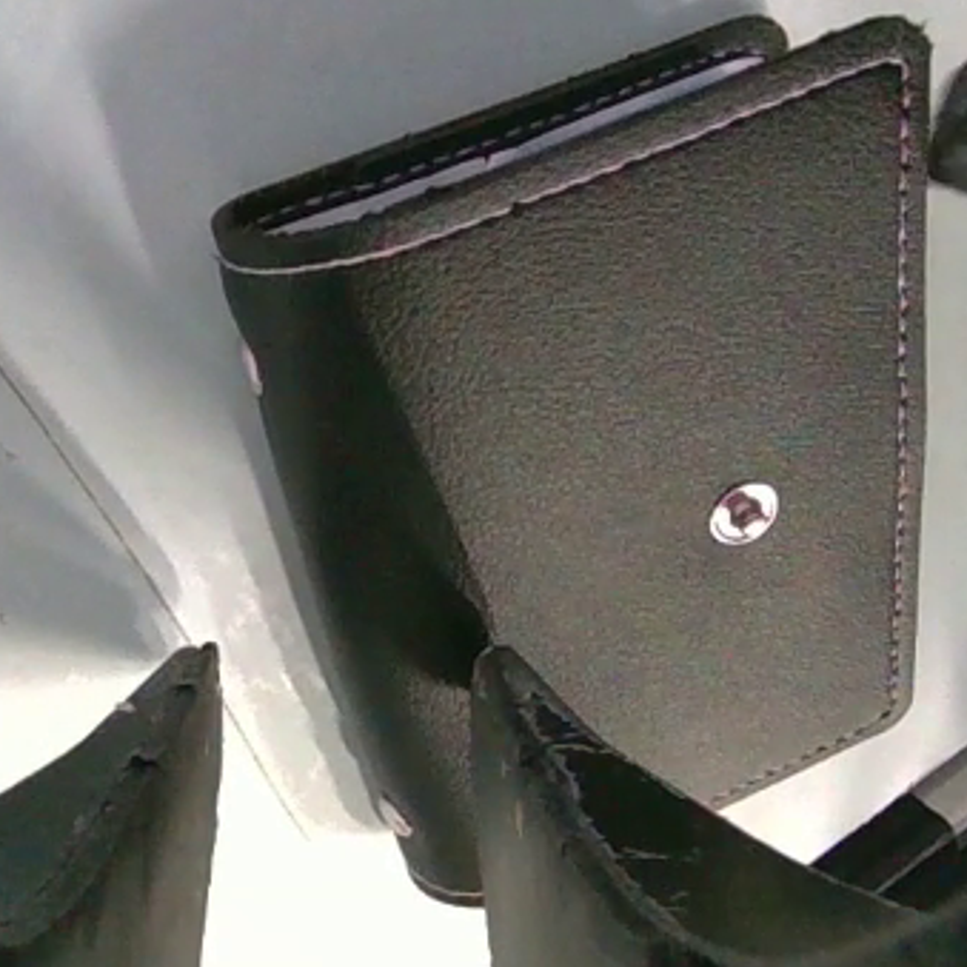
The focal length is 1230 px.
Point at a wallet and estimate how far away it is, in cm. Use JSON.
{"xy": [574, 306], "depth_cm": 12.8}
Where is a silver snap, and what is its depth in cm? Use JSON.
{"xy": [743, 514], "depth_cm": 15.1}
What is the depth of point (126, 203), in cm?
12.5
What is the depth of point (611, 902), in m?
0.075
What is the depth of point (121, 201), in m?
0.124
